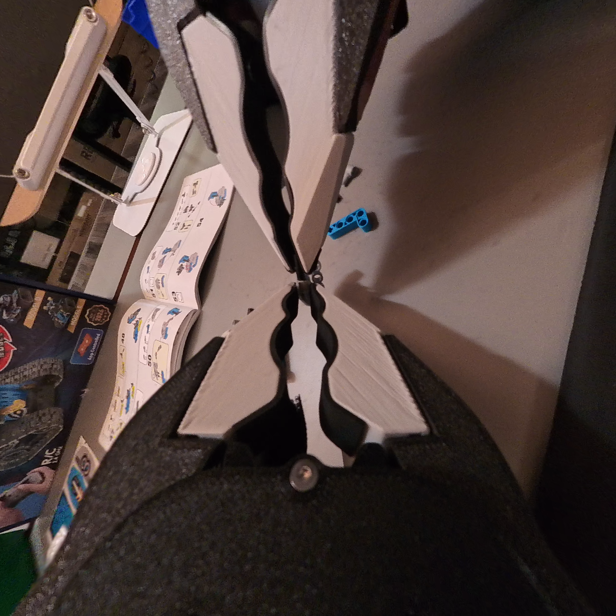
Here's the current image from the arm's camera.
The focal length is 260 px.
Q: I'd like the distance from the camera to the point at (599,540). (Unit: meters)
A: Approximately 0.082 meters
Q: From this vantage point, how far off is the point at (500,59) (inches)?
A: Approximately 6.2 inches
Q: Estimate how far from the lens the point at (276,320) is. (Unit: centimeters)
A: Approximately 10.2 centimeters
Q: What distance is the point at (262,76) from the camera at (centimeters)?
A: Approximately 10.3 centimeters
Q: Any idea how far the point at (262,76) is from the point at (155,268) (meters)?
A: Approximately 0.278 meters
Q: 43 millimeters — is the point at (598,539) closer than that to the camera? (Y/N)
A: N
